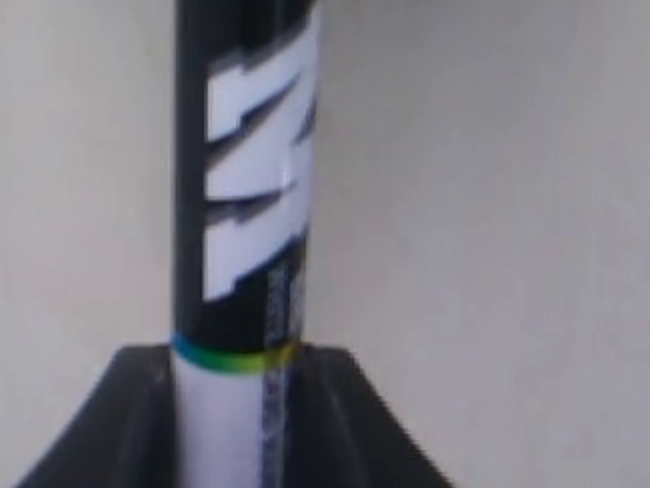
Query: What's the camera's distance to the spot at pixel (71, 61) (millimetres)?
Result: Approx. 139 mm
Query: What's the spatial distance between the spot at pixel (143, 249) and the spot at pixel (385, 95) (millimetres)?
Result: Approx. 45 mm
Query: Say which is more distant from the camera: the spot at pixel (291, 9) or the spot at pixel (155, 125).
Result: The spot at pixel (155, 125)
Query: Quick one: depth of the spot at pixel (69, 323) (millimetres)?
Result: Approx. 159 mm
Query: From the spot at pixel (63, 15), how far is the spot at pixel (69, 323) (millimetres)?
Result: Approx. 51 mm
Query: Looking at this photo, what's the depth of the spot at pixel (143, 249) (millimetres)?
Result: Approx. 152 mm
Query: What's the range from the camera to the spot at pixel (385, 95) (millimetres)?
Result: Approx. 138 mm
